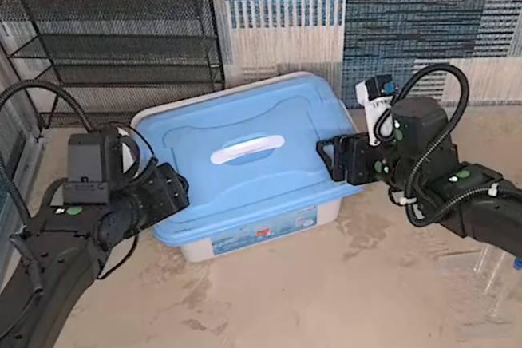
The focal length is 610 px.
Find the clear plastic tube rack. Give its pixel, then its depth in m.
(479, 295), 0.971 m
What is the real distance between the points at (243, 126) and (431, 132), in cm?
34.1
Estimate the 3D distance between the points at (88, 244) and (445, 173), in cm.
41.3
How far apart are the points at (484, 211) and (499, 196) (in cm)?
2.3
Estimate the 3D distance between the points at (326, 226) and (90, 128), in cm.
45.0
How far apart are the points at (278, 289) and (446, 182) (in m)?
0.389
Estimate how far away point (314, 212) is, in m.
1.000
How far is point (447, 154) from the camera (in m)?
0.732
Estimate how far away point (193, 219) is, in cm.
85.5
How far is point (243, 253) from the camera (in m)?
1.023
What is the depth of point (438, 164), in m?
0.731
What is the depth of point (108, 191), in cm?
66.3
